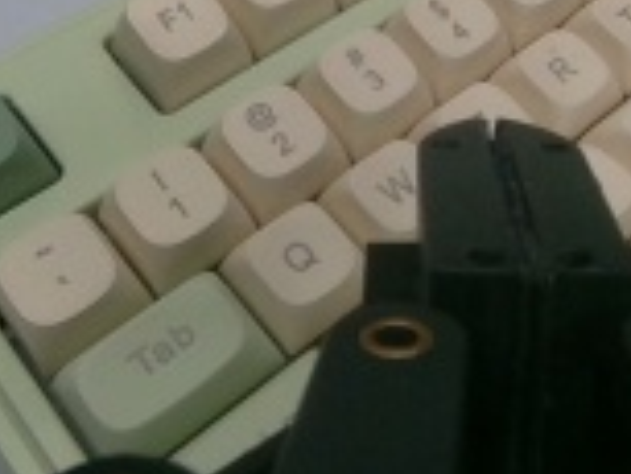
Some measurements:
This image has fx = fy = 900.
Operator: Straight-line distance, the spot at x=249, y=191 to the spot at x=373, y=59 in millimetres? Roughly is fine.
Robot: 31 mm.
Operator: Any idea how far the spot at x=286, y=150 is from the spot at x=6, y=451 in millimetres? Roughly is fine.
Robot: 57 mm.
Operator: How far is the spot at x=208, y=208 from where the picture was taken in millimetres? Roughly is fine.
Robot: 135 mm.
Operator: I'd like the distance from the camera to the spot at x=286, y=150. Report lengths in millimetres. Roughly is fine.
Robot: 139 mm.
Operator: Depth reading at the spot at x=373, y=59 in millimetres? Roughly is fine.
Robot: 147 mm.
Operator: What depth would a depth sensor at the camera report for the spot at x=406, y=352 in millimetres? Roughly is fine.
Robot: 67 mm.
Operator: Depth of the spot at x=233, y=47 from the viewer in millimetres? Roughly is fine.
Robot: 150 mm.
